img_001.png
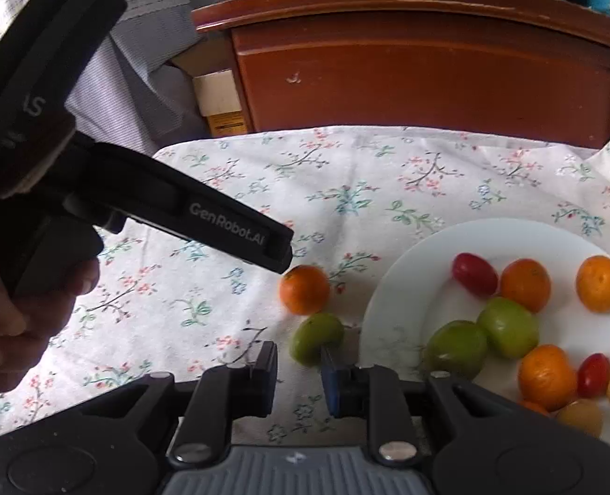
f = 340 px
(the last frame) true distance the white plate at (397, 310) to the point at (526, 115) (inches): 10.1
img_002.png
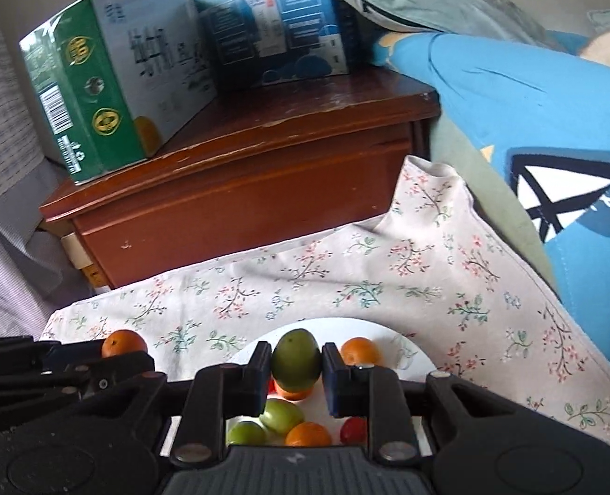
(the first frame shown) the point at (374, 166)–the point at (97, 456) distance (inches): 11.8
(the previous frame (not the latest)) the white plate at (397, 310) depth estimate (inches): 7.2
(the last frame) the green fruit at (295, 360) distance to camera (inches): 5.0
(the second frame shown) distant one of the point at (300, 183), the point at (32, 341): point at (300, 183)
